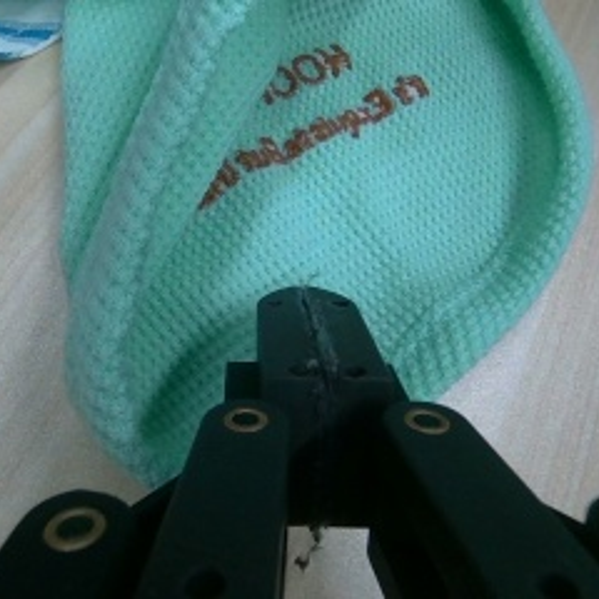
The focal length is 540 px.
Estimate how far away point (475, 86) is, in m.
0.144
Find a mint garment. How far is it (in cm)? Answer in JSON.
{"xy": [333, 146], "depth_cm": 13.1}
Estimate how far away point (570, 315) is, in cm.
12.7
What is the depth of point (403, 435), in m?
0.066
